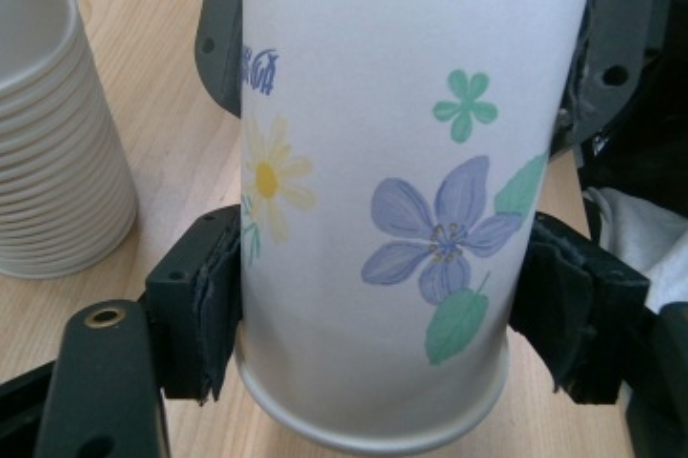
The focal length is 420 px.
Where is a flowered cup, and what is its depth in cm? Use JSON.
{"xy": [385, 237], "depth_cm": 6.4}
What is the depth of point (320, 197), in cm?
6.4
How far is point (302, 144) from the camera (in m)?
0.063
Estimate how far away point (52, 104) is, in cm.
11.9
